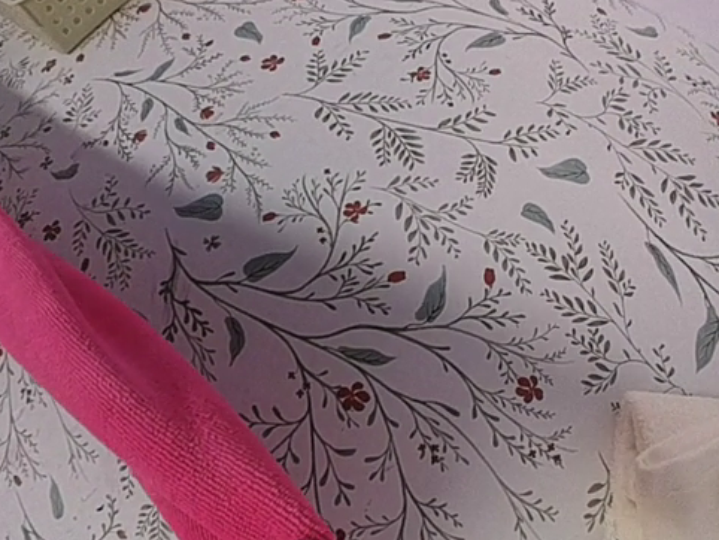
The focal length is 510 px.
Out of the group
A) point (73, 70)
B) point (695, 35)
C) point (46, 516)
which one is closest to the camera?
point (46, 516)

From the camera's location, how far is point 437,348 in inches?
10.17

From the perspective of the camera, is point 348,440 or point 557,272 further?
point 557,272

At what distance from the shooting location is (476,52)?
0.331m

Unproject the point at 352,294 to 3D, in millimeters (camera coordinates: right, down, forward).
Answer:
(-4, 13, 274)

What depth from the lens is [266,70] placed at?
345 millimetres

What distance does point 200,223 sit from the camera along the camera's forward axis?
30.2 centimetres

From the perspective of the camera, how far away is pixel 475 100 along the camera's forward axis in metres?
0.315

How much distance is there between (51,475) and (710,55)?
556 millimetres

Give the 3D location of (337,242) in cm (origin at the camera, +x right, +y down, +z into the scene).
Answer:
(-1.2, -1.6, 28.7)

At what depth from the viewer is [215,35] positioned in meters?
0.369

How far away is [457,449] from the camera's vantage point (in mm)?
238

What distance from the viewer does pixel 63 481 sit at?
24.9cm

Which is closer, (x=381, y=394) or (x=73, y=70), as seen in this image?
(x=381, y=394)

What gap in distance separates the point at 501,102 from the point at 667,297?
0.159 meters

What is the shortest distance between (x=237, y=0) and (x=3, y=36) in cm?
30.3

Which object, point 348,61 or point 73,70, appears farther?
point 73,70

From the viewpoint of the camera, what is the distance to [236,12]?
1.239ft

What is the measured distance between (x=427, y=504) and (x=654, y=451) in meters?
0.111

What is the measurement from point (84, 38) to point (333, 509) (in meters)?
0.449

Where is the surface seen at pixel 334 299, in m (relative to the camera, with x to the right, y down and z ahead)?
(-0.013, 0.016, 0.274)

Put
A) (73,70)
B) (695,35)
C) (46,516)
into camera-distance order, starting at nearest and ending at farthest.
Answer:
(46,516) → (695,35) → (73,70)

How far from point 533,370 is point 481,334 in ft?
0.109
